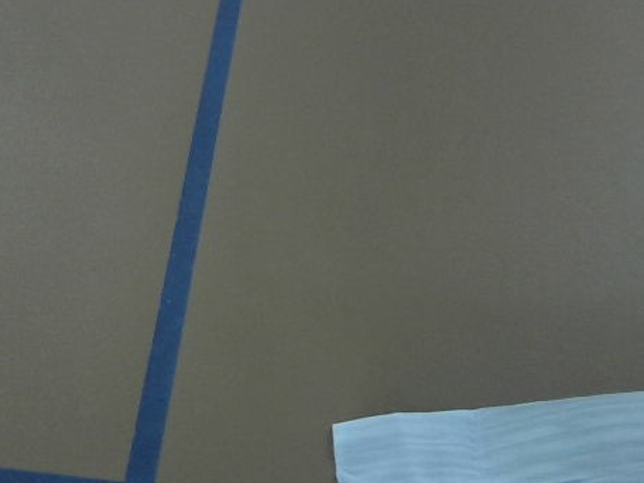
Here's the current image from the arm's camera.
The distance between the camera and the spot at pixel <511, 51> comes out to 11.6 inches.
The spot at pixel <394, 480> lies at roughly 8.3 inches from the camera.
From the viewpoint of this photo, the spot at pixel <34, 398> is 8.7 inches away.
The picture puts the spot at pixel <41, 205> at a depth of 9.9 inches.
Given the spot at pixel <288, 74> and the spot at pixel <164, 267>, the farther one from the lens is the spot at pixel <288, 74>.
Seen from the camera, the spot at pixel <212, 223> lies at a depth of 9.9 inches.
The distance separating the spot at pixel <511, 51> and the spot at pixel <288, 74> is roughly 3.9 inches.
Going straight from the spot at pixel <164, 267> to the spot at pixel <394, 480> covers 4.4 inches.
